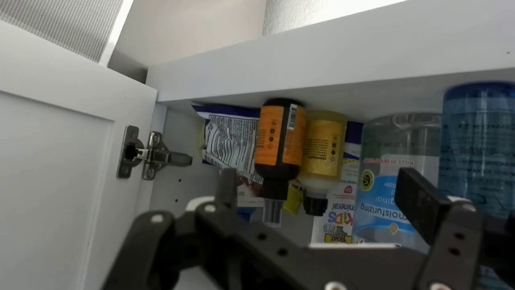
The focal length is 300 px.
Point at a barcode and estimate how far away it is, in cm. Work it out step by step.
Position in the image: (292, 116)
Opposite edges: (290, 129), (293, 104)
Size in the image = sqrt((293 - 290)**2 + (129 - 104)**2) = 25 px
Physical size ~ 2.4 cm
Depth = focal length * physical size / size in the image = 300 * 2.4 / 25 = 28.8 cm
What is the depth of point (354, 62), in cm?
22.5
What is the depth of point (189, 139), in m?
0.454
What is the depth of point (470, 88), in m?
0.196
